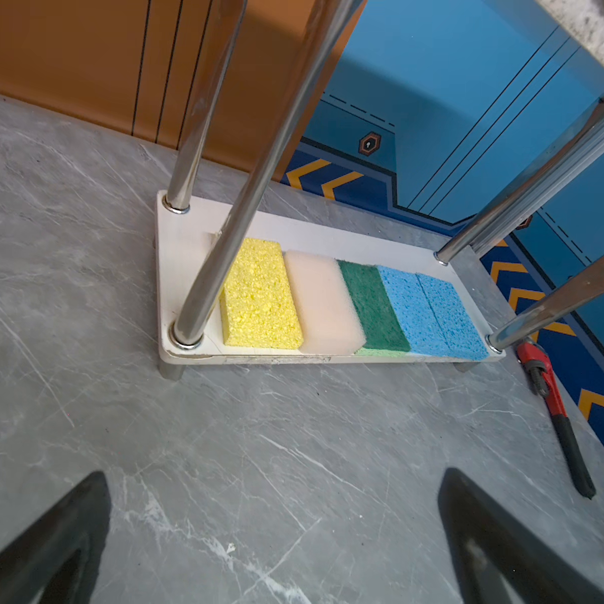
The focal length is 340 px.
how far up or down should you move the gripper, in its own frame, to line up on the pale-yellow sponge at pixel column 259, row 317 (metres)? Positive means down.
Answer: 0.069
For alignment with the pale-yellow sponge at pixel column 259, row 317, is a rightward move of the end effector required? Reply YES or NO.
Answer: NO
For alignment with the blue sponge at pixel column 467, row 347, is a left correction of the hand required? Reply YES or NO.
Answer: NO
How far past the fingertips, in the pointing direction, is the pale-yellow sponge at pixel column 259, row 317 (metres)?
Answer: 0.208
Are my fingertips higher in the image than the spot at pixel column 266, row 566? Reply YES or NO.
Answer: YES
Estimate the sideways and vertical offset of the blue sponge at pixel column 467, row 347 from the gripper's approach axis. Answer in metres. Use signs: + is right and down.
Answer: [0.249, 0.166]
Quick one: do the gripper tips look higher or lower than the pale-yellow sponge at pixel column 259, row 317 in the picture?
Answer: lower
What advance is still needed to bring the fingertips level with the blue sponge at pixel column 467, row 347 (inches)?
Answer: 12.0
